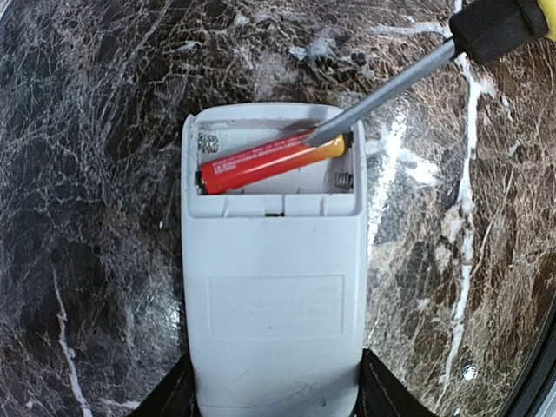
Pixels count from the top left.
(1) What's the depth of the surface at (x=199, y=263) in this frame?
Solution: 82 mm
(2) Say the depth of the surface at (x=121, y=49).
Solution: 92 mm
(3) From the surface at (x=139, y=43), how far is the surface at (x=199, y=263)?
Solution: 84 mm
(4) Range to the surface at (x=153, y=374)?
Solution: 99 mm
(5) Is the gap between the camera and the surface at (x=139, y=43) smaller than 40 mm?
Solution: No
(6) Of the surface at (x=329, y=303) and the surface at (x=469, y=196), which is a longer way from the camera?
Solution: The surface at (x=469, y=196)
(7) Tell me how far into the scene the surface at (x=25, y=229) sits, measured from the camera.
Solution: 93 mm
